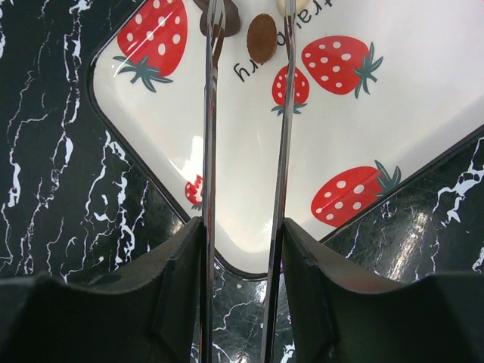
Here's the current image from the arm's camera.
Measured against the claw, the chocolate at (262, 29) lies right.
Compared with the jaws, the tray at (390, 77) is off to the right.
The depth of the tray at (390, 77) is 24cm.
The forward distance from the fingertips along the gripper's axis to the chocolate at (262, 29) is 18cm.
